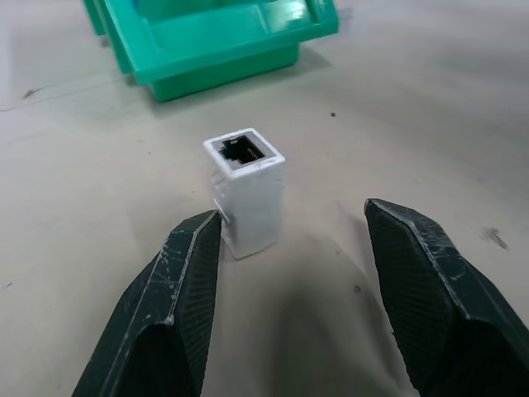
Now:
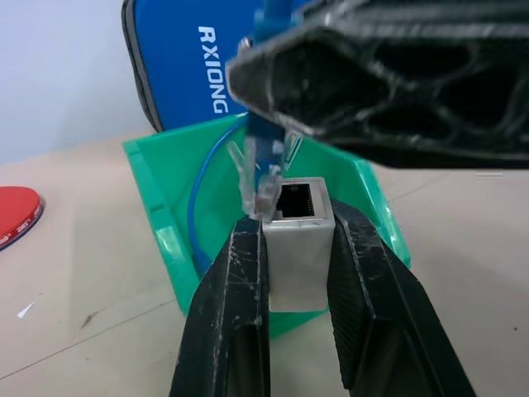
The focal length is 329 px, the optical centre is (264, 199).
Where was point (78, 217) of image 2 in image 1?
[13, 35]
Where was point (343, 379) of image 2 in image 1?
on the gripper
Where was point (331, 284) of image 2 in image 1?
on the gripper
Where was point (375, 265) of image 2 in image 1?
on the gripper
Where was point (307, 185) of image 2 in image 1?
on the gripper
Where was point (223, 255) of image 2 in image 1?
on the gripper
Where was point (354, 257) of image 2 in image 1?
on the gripper
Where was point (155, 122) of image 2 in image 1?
out of view
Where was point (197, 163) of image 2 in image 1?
out of view
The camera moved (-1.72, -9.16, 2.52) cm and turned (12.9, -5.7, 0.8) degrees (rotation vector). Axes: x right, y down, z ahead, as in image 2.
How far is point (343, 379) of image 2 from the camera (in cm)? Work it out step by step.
Match in image 1: it moves with the camera, so can't triangulate
Estimated depth ~ 6.8 cm
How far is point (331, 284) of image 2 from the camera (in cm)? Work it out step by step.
Match in image 1: it moves with the camera, so can't triangulate
Estimated depth ~ 7.8 cm
